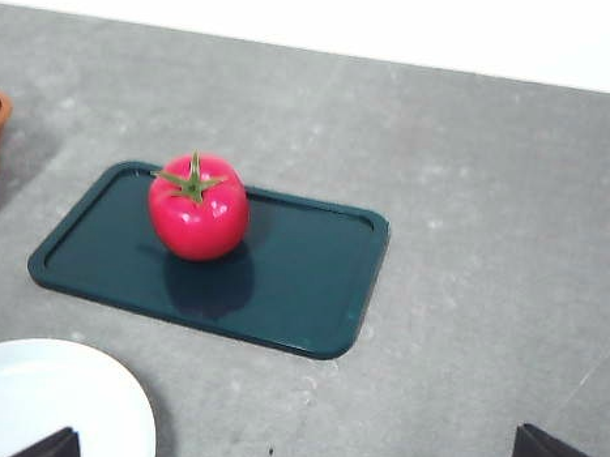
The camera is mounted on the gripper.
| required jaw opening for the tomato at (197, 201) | 7.3 centimetres |
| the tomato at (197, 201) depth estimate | 43.3 centimetres |
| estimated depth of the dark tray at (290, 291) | 45.2 centimetres |
